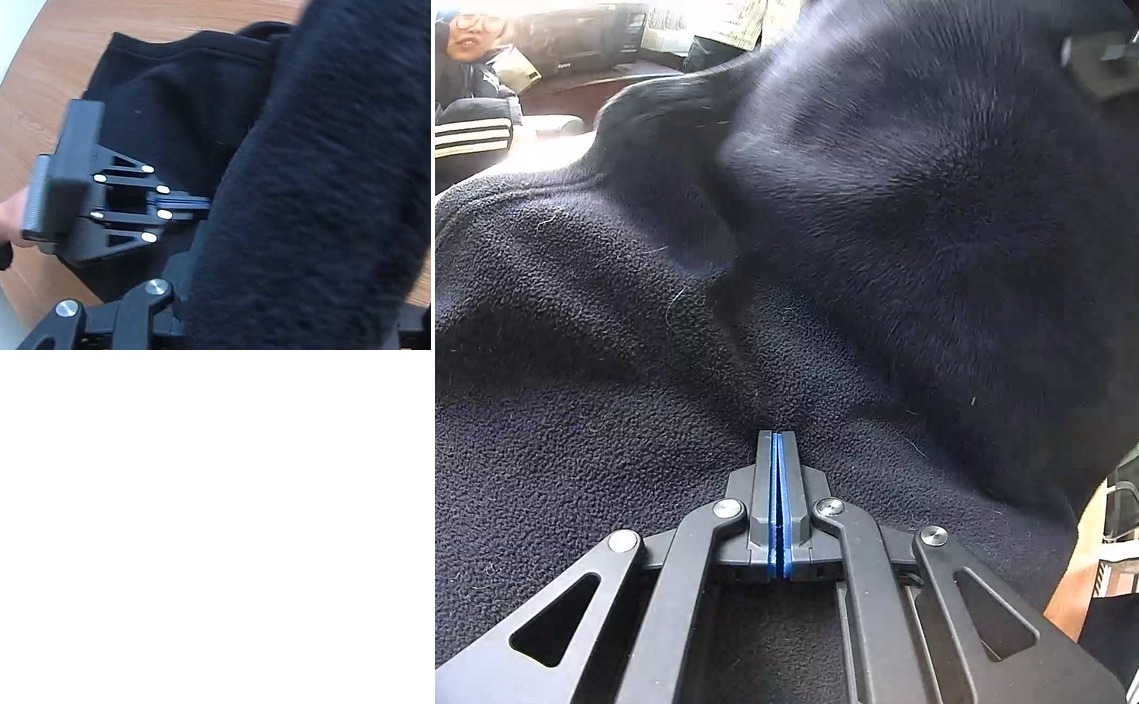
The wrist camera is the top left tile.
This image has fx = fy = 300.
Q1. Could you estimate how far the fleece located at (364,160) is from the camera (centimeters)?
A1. About 5 cm.

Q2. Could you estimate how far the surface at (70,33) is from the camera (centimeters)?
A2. About 55 cm.

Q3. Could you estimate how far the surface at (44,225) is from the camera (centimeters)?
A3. About 19 cm.

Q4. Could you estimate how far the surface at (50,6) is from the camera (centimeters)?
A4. About 65 cm.

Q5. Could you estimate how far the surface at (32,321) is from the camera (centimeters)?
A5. About 46 cm.

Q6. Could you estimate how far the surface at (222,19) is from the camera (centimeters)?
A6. About 35 cm.

